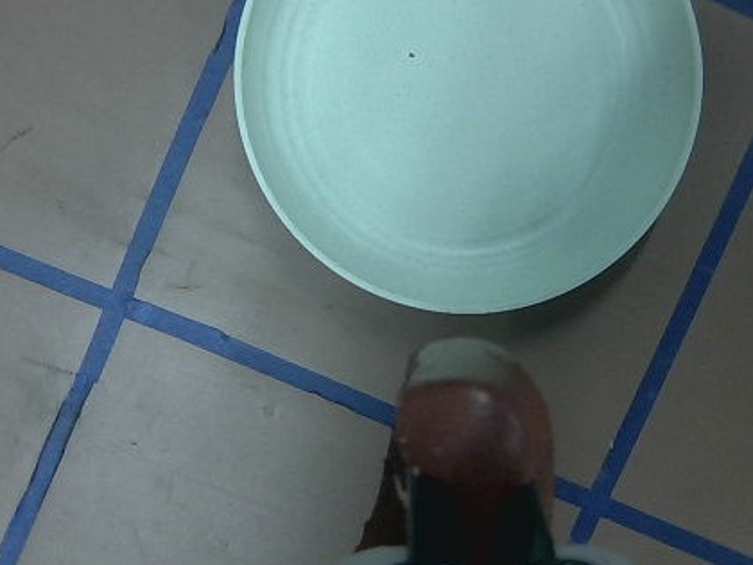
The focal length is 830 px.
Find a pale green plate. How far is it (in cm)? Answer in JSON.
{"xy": [467, 60], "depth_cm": 37.2}
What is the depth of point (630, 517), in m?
0.39
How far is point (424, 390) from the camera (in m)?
0.16
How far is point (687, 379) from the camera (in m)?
0.39
